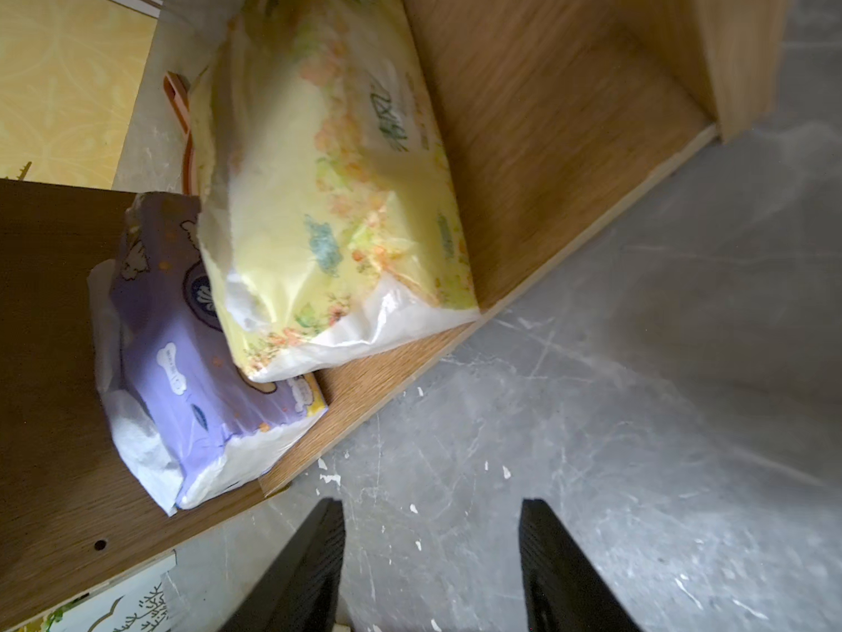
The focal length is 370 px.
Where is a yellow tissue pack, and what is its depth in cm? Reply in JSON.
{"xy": [333, 241], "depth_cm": 10.8}
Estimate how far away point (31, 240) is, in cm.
24.6
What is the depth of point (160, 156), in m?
0.39
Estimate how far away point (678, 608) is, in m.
0.12
